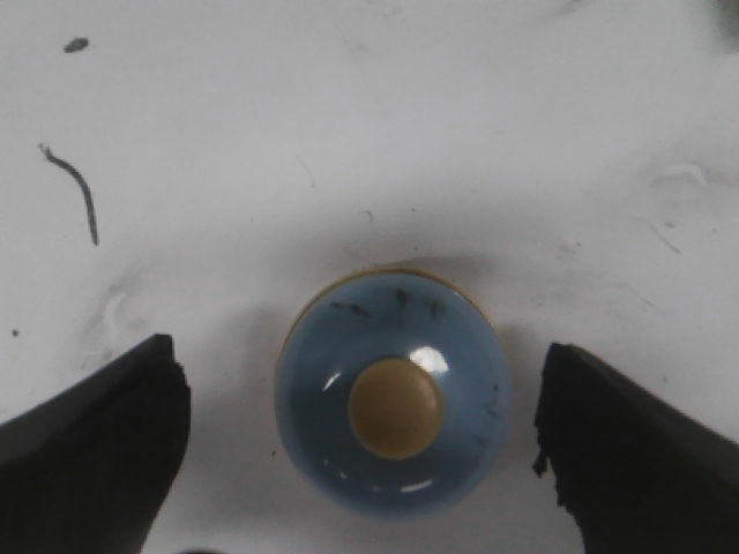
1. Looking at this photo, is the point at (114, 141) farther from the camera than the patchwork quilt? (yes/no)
Not found.
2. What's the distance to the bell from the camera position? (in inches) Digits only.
4.8
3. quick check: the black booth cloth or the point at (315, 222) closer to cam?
Not found.
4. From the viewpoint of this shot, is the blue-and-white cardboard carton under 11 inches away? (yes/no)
Not in this picture.
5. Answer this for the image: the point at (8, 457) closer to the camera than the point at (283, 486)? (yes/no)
Yes.
